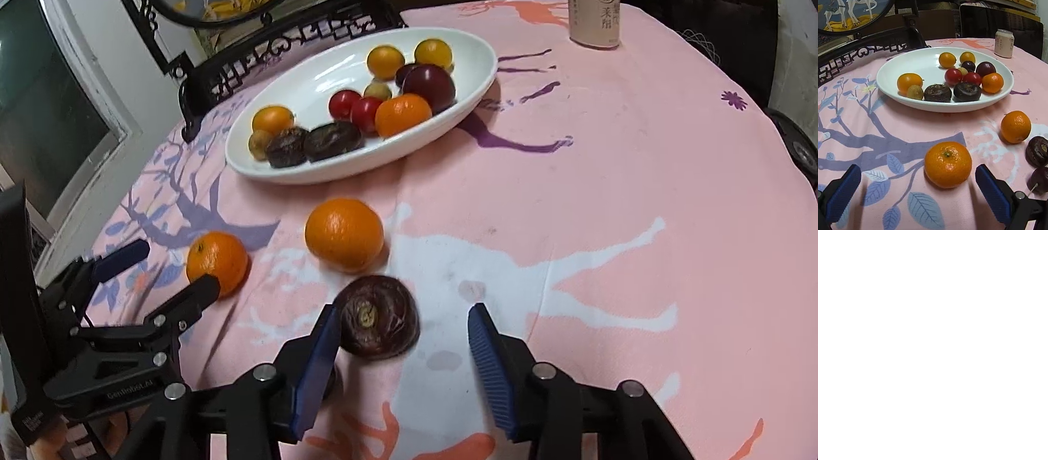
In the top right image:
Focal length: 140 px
Input: Depth estimate for the drink can at (1004, 43), please. Measure in millimetres. No need to be exact. Format: JSON
Output: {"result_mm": 371}
Input: Check which of the surface at (988, 72) and the surface at (1011, 134) is farther from the camera. Format: JSON
Output: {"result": "surface at (988, 72)"}
Input: Any idea how far the drink can at (1004, 43) is from the dark wrinkled fruit at (1037, 151), in millimetres? No need to be exact. Format: JSON
Output: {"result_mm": 377}
Input: camera to the dark wrinkled fruit at (1037, 151) distance pls
Measure in millimetres. No need to be exact. Format: JSON
Output: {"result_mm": 129}
Input: Going by depth from the camera, is the surface at (1022, 114) the nearer one relative to the surface at (937, 18)? Format: JSON
Output: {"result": true}
Input: quick check: the surface at (1021, 194) or the surface at (851, 216) closer to cam? Format: JSON
Output: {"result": "surface at (1021, 194)"}
Input: What distance is the surface at (983, 139) from the camera at, in millimetres? No need to be exact. Format: JSON
Output: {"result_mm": 167}
